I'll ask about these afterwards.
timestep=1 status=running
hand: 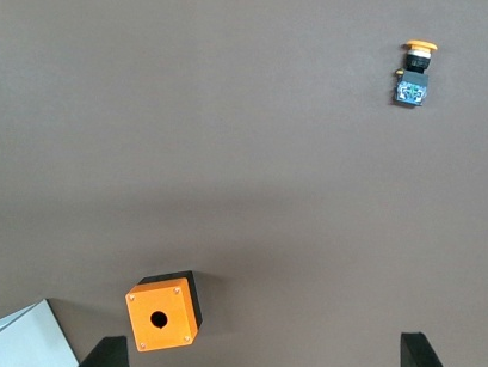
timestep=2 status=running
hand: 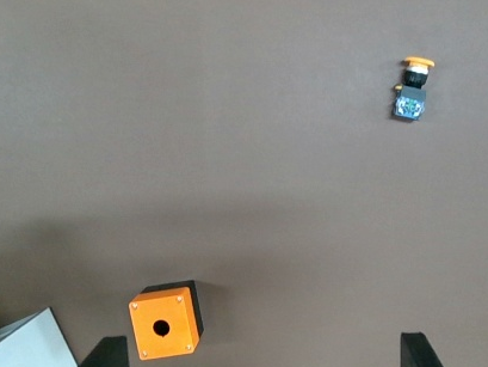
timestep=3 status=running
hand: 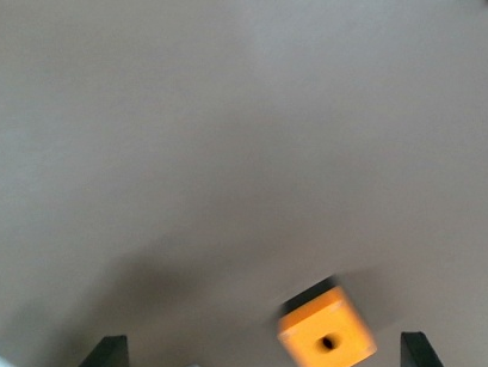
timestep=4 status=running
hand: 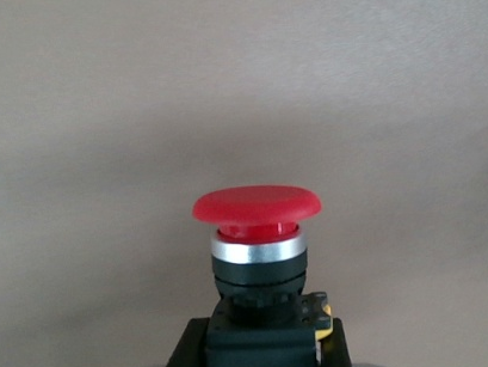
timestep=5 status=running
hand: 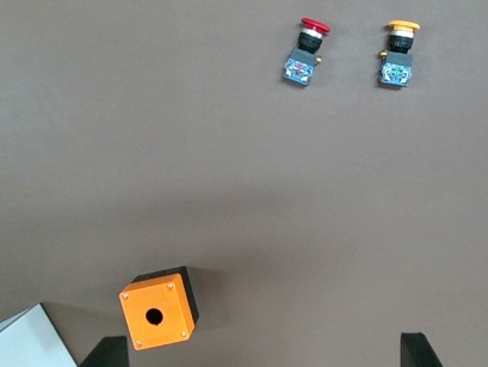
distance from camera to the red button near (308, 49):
22 in
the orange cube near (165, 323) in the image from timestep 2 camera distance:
24 in
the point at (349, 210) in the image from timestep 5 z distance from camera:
24 in
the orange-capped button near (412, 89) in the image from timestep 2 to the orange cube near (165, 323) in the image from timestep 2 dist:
17 in
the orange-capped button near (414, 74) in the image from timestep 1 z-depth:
21 in
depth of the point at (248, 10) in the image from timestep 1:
23 in
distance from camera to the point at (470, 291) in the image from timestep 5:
24 in
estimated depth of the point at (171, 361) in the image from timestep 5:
26 in
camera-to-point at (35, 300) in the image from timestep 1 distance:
27 in
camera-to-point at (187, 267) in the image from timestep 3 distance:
22 in
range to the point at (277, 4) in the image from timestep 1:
23 in
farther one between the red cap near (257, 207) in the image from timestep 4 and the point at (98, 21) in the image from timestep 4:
the point at (98, 21) in the image from timestep 4
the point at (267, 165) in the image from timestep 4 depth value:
9 in
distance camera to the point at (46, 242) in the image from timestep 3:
22 in
